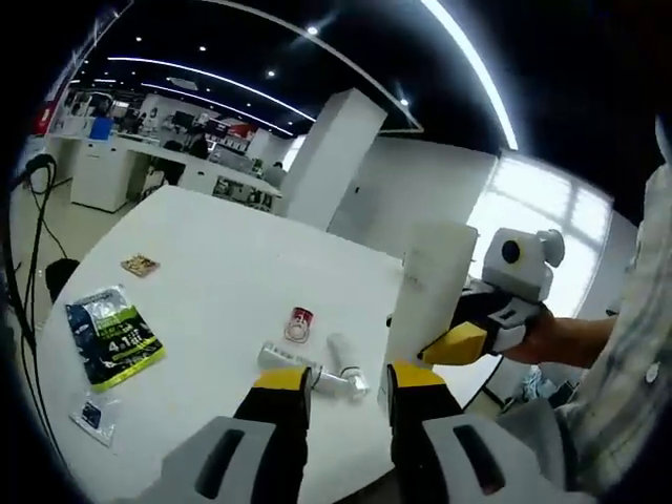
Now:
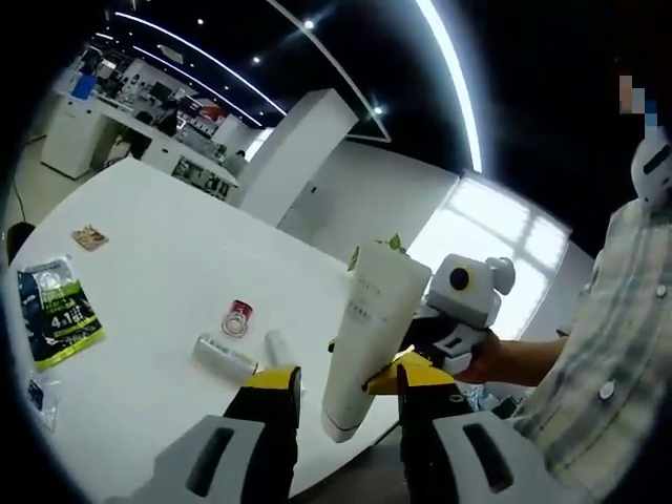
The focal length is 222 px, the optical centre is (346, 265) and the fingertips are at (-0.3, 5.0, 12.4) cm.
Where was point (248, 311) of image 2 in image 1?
[309, 317]
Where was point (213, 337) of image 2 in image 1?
[276, 345]
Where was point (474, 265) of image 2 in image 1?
[524, 237]
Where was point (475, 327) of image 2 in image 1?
[528, 300]
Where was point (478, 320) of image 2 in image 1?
[531, 294]
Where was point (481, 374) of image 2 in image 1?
[535, 351]
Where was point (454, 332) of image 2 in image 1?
[508, 305]
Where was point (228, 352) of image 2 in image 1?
[292, 358]
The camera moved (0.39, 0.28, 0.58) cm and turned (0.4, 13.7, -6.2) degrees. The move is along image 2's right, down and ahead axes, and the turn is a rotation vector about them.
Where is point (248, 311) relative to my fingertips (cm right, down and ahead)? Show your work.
Same point in image 1: (309, 317)
Lens distortion: small
Corrected for the turn = (309, 317) rotated by (-0.4, -13.7, 6.2) degrees = (245, 315)
Parallax in y = 315 - 311 = 4 px, too small to triangulate
Estimated depth: about 33.1 cm
Right of the camera: about -15.9 cm
Down from the camera: about 7.5 cm
Offset = (right, down, depth) - fingertips = (-15.9, 7.5, 33.1) - (-0.3, 5.0, 12.4) = (-15.6, 2.5, 20.7) cm
Between the fingers? no
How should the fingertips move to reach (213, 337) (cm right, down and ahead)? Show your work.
Same point in image 1: (276, 345)
Lens distortion: too large to triangulate
Estimated depth: about 23.4 cm
Right of the camera: about -16.8 cm
Down from the camera: about 9.1 cm
Offset = (right, down, depth) - fingertips = (-16.8, 9.1, 23.4) - (-0.3, 5.0, 12.4) = (-16.5, 4.1, 11.0) cm
Between the fingers? no
